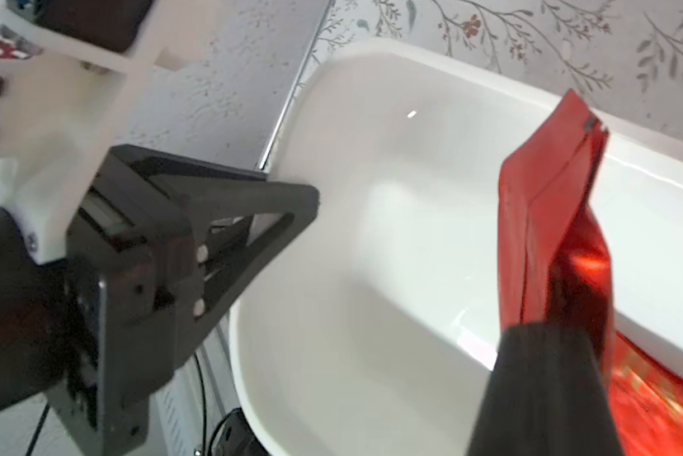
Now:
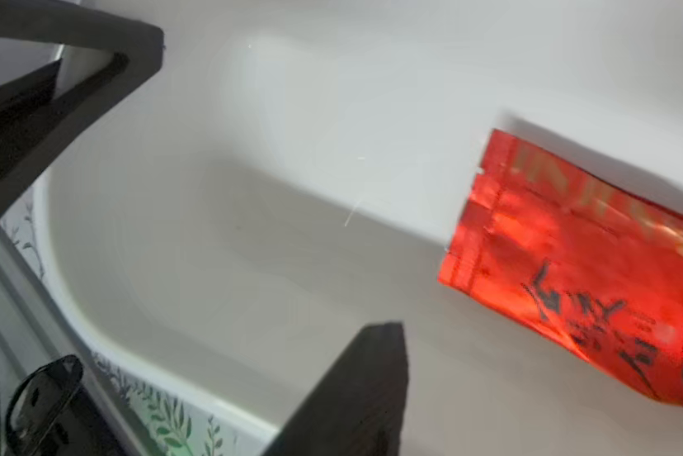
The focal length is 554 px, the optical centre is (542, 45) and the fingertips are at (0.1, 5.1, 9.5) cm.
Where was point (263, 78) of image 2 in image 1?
[389, 219]
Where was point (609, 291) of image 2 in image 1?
out of view
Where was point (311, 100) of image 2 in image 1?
[422, 241]
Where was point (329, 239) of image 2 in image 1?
[428, 370]
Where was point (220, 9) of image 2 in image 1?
[360, 165]
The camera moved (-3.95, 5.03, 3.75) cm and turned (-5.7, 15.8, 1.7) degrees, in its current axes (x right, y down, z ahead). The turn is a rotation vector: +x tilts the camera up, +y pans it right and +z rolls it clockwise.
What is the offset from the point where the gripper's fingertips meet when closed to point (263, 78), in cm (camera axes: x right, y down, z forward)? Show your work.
Same point in image 1: (389, 219)
Lens distortion: small, but non-square pixels can throw off triangulation
Depth: about 23.6 cm
Right of the camera = (x - centre x) * depth / focal length = (263 - 542) * 23.6 / 554 = -11.9 cm
Down from the camera = (y - centre y) * depth / focal length = (78 - 45) * 23.6 / 554 = 1.4 cm
Offset = (right, down, depth) - fingertips = (-11.9, 1.4, 23.6) - (0.1, 5.1, 9.5) = (-12.0, -3.7, 14.1) cm
Between the fingers? no
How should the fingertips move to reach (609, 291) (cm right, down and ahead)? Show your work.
Same point in image 1: out of view, so can't triangulate
Depth: about 18.2 cm
Right of the camera: about 2.2 cm
Down from the camera: about 7.5 cm
Offset = (right, down, depth) - fingertips = (2.2, 7.5, 18.2) - (0.1, 5.1, 9.5) = (2.1, 2.4, 8.7) cm
Between the fingers? no
